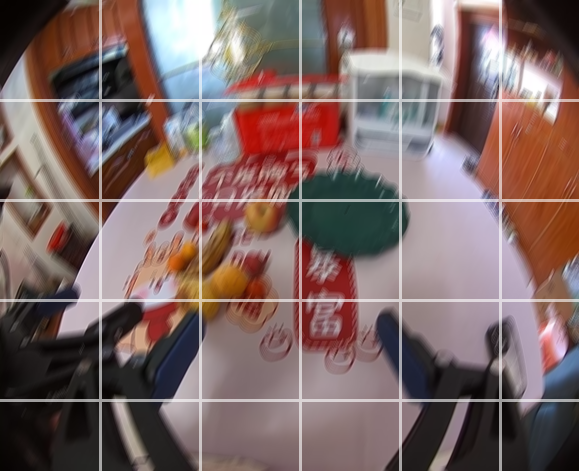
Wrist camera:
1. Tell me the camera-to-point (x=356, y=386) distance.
246mm
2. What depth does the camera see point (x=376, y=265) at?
356mm
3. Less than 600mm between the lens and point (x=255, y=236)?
yes
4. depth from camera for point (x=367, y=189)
451mm
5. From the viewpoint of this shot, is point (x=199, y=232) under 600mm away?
yes
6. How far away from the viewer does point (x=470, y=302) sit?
285mm
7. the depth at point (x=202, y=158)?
662mm
